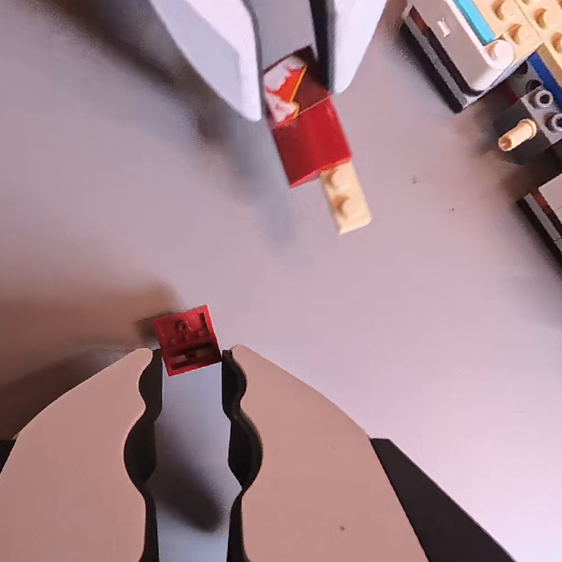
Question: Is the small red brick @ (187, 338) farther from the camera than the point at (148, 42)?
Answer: No

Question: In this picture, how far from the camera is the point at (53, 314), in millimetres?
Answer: I'd estimate 148 millimetres.

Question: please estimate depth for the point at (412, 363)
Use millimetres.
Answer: Estimated at 163 millimetres.

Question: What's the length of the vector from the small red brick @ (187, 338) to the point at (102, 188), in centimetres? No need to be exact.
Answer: Looks like 6 centimetres.

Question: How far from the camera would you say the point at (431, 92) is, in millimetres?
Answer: Its depth is about 184 millimetres.

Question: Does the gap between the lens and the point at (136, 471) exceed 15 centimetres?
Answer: No

